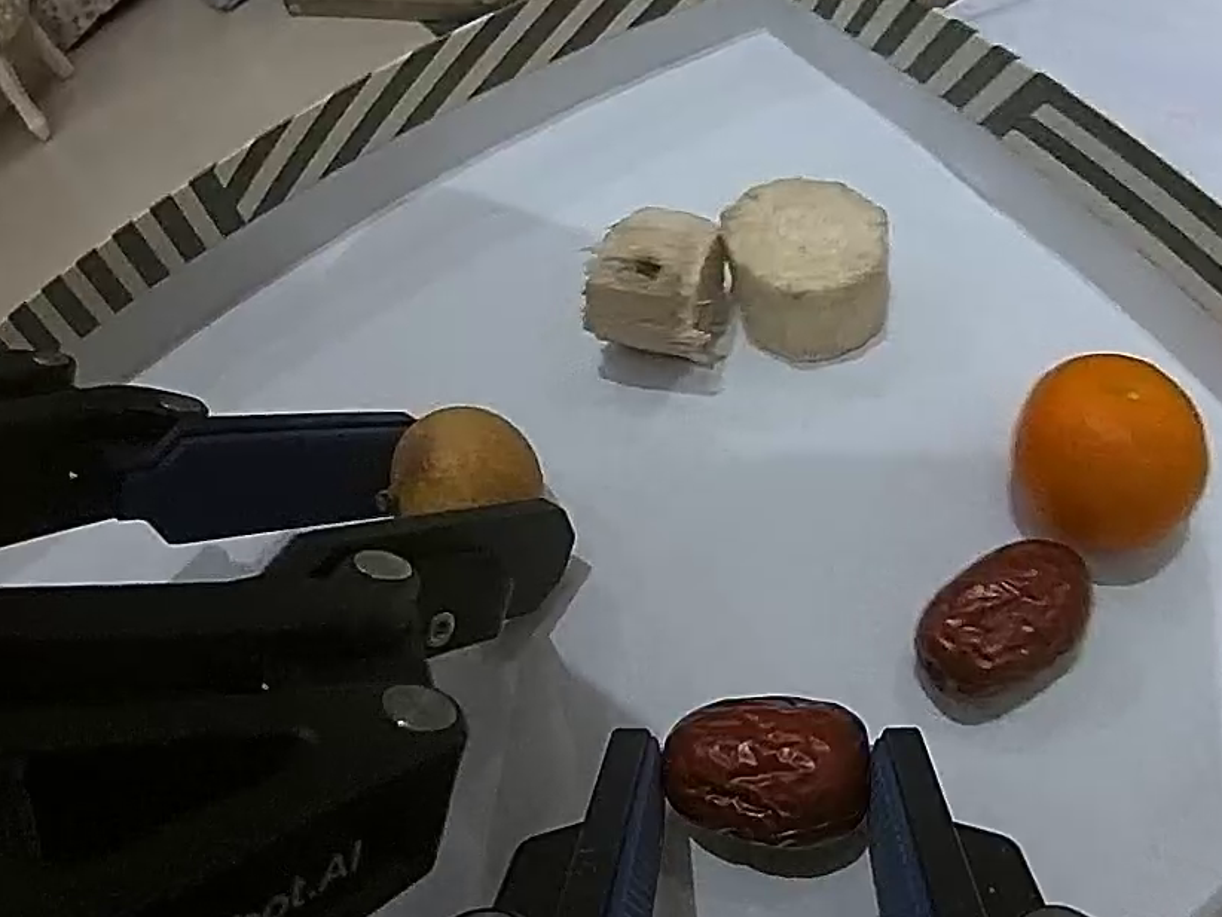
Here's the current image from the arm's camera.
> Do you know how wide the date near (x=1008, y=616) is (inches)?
Probably around 0.8 in.
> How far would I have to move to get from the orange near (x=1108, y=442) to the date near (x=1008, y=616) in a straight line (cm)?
Approximately 3.0 cm.
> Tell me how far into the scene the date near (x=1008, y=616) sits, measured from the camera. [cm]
That's 12.5 cm.
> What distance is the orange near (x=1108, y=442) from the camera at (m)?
Roughly 0.127 m from the viewpoint.
